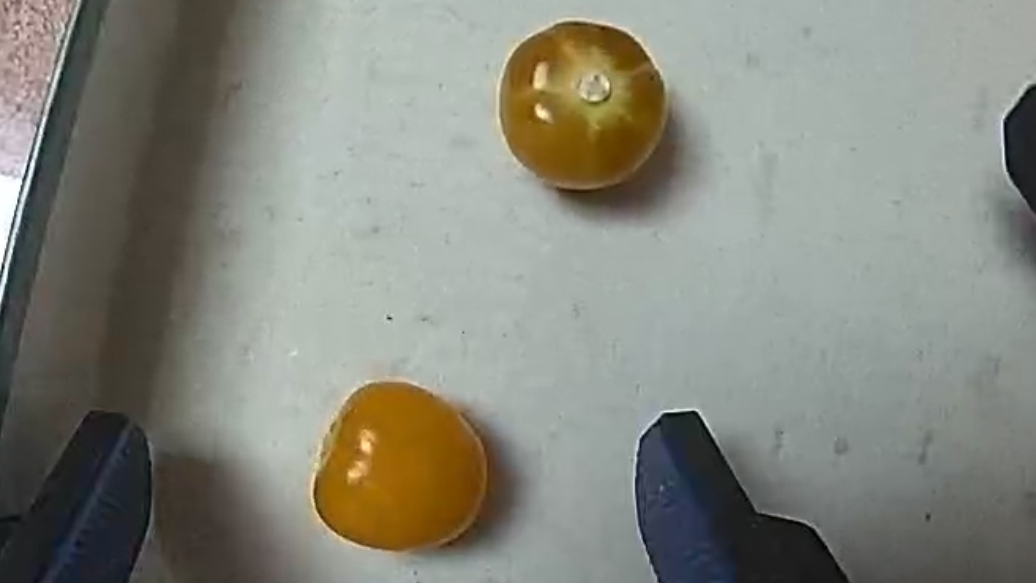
The width of the yellow cherry tomato at (x=403, y=463) is 2.2 cm.
Along the camera's viewing axis, the yellow cherry tomato at (x=403, y=463) is 11.3 cm out.
